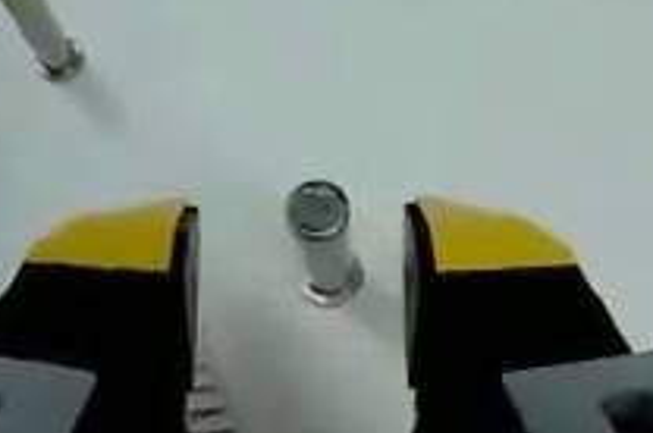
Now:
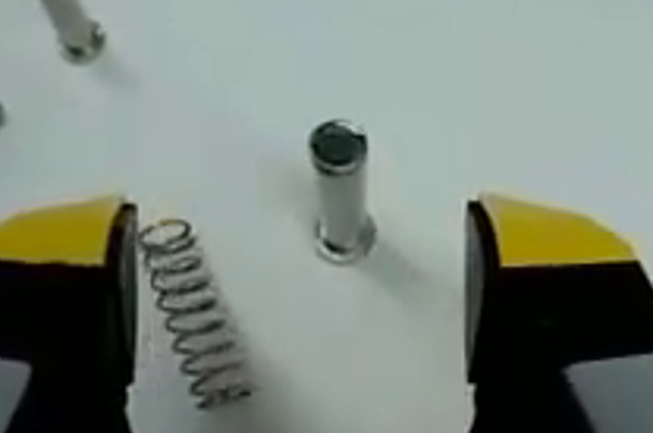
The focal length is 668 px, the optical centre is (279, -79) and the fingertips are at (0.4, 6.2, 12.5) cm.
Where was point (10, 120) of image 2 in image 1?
out of view
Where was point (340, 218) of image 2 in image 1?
[325, 266]
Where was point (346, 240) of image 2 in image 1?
[332, 283]
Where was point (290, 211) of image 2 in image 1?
[273, 247]
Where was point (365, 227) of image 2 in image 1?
[352, 269]
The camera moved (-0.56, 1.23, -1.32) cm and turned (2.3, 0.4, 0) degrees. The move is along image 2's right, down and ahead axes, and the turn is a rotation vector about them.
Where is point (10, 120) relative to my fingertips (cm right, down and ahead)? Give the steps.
Same point in image 1: out of view, so can't triangulate
Estimated depth ≈ 19.9 cm
Right of the camera ≈ -8.8 cm
Down from the camera ≈ 6.5 cm
Offset = (right, down, depth) - fingertips = (-8.8, 6.5, 19.9) - (0.4, 6.2, 12.5) = (-9.2, 0.3, 7.4) cm
If I closed now, would that point be between the fingertips? no
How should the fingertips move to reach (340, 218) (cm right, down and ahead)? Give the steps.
Same point in image 1: (325, 266)
Lens distortion: too large to triangulate
Estimated depth ≈ 14.4 cm
Right of the camera ≈ 1.4 cm
Down from the camera ≈ 6.9 cm
Offset = (right, down, depth) - fingertips = (1.4, 6.9, 14.4) - (0.4, 6.2, 12.5) = (1.0, 0.7, 1.9) cm
If I closed now, would that point be between the fingertips? no
